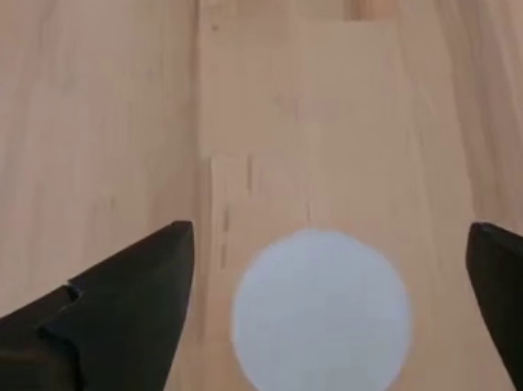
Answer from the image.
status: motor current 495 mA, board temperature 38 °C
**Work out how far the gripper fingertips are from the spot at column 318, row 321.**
~1.0 inches.

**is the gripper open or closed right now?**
the gripper is open.

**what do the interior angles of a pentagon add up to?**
540 degrees

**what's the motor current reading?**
495 mA

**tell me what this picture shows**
it shows a plain white round object on a light wooden surface, with dark gripper fingers at the left and right edges.

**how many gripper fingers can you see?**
there are two gripper fingers in view.

